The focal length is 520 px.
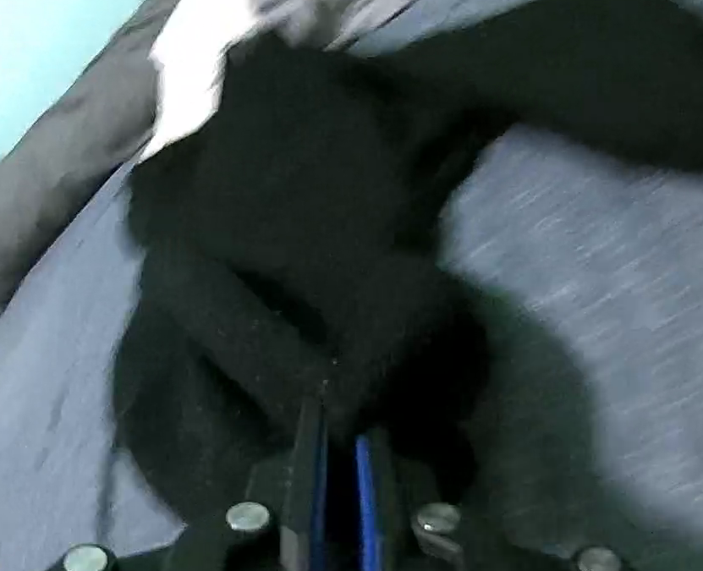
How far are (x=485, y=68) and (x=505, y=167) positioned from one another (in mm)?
52

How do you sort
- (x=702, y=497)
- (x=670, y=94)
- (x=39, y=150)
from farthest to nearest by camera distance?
(x=39, y=150), (x=670, y=94), (x=702, y=497)

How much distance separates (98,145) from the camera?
33.41 inches

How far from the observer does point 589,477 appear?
14.7 cm

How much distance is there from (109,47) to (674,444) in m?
1.106

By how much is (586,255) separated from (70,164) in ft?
3.081

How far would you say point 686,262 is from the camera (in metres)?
0.160

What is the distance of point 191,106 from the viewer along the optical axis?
0.667m

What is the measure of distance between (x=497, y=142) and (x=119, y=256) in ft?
1.654

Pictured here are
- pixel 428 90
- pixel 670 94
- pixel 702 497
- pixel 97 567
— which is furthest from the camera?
pixel 428 90

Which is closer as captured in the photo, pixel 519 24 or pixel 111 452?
pixel 519 24

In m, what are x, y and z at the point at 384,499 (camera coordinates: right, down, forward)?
(0.006, 0.037, 0.086)

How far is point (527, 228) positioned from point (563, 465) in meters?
0.110

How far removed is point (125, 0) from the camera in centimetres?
94.7

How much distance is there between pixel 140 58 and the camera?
2.671 feet

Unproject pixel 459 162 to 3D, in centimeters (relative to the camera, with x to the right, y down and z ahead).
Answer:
(5.8, -6.6, 27.1)

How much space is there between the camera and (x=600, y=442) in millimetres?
151

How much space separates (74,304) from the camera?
0.642 metres

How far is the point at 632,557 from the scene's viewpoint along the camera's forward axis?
4.75 inches

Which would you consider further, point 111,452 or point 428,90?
point 111,452

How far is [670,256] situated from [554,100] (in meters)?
0.085

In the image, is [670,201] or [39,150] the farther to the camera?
[39,150]

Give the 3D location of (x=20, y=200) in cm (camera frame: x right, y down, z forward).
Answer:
(-67.2, -17.3, 90.2)
